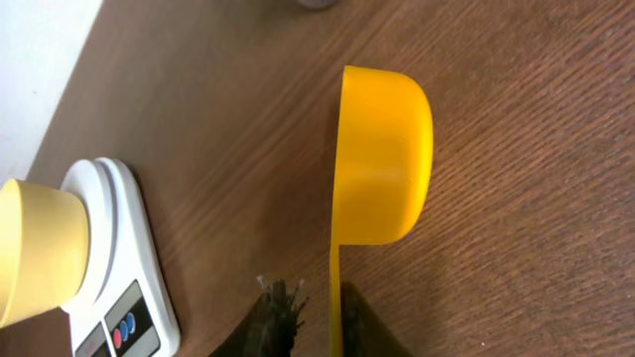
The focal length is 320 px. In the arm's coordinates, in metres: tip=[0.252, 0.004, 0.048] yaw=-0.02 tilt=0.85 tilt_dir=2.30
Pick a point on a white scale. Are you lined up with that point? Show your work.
White scale: pixel (120, 311)
Spot straight below the gripper: (398, 274)
Offset right in the picture ≈ -0.227 m
Offset up in the picture ≈ -0.048 m
Picture right, in the arm's axes = (cos(yaw), sin(yaw)) = (cos(-0.02), sin(-0.02)) = (1.000, -0.020)
Picture up, in the arm's axes = (-sin(yaw), cos(yaw)) = (0.020, 1.000)
Move = offset right × picture right + offset up × picture up = -0.227 × (1.000, -0.020) + (-0.048) × (0.020, 1.000) = (-0.228, -0.043) m
Target = tip + move = (0.252, 0.004) + (-0.228, -0.043) = (0.024, -0.039) m
Length of the move = √((-0.228)² + (-0.043)²) = 0.232 m
Lined up (within 0.02 m)? 0.232 ≥ 0.02, so no
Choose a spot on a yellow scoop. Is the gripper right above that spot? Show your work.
Yellow scoop: pixel (384, 133)
Spot straight below the gripper: (398, 274)
Offset right in the picture ≈ 0.016 m, after correcting for the viewing angle (in raw pixels, the point is left of the landing spot)
Offset up in the picture ≈ 0.050 m
Picture right, in the arm's axes = (cos(yaw), sin(yaw)) = (cos(-0.02), sin(-0.02)) = (1.000, -0.020)
Picture up, in the arm's axes = (-sin(yaw), cos(yaw)) = (0.020, 1.000)
Move = offset right × picture right + offset up × picture up = 0.016 × (1.000, -0.020) + 0.050 × (0.020, 1.000) = (0.017, 0.050) m
Target = tip + move = (0.252, 0.004) + (0.017, 0.050) = (0.269, 0.054) m
Length of the move = √(0.017² + 0.050²) = 0.053 m
Lined up (within 0.02 m)? 0.053 ≥ 0.02, so no
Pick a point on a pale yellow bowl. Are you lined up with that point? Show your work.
Pale yellow bowl: pixel (43, 212)
Spot straight below the gripper: (398, 274)
Offset right in the picture ≈ -0.253 m
Offset up in the picture ≈ 0.030 m
Picture right, in the arm's axes = (cos(yaw), sin(yaw)) = (cos(-0.02), sin(-0.02)) = (1.000, -0.020)
Picture up, in the arm's axes = (-sin(yaw), cos(yaw)) = (0.020, 1.000)
Move = offset right × picture right + offset up × picture up = -0.253 × (1.000, -0.020) + 0.030 × (0.020, 1.000) = (-0.252, 0.035) m
Target = tip + move = (0.252, 0.004) + (-0.252, 0.035) = (0.000, 0.039) m
Length of the move = √((-0.252)² + 0.035²) = 0.254 m
Lined up (within 0.02 m)? 0.254 ≥ 0.02, so no
